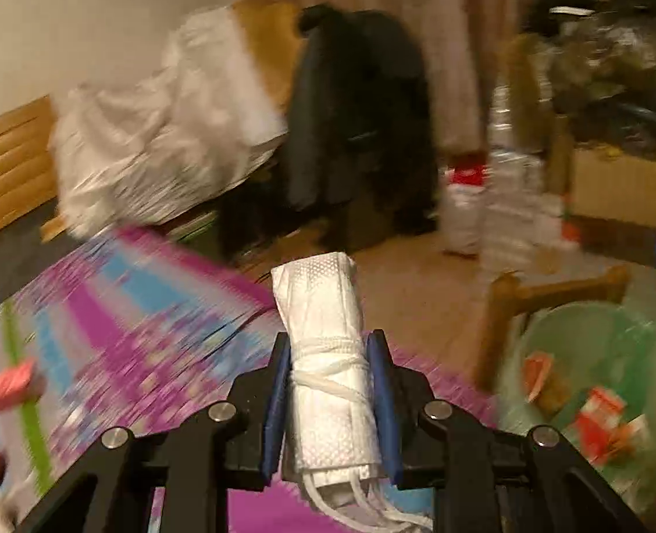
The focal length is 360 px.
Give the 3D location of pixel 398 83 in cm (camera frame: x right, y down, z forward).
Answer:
(23.5, -61.5, 107.4)

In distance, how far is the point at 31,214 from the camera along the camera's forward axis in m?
1.25

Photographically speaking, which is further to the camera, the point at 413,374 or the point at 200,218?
the point at 200,218

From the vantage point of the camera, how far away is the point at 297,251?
1658mm

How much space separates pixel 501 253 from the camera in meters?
1.08

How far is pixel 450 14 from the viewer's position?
0.97 metres

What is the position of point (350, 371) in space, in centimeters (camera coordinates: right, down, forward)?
(0.7, 3.1, 10.2)

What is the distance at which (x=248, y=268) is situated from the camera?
1571mm

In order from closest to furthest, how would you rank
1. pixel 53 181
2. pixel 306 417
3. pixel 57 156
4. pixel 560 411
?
pixel 306 417, pixel 560 411, pixel 57 156, pixel 53 181

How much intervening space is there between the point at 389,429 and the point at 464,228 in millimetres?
1418

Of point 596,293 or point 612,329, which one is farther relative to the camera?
point 596,293

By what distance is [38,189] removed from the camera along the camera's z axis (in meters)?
1.30

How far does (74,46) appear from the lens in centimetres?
123.6

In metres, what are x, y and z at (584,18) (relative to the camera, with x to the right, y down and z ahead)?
(0.541, -0.518, 0.461)

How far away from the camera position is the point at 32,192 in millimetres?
1275

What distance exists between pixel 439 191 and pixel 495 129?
54.6 cm

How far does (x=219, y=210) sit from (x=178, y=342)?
1.02m

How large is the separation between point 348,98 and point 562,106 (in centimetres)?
71.1

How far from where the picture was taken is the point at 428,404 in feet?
0.26

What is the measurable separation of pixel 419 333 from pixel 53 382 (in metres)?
1.04

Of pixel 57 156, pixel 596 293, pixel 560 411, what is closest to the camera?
pixel 560 411

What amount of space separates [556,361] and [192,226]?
4.057 ft

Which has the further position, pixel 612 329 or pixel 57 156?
pixel 57 156
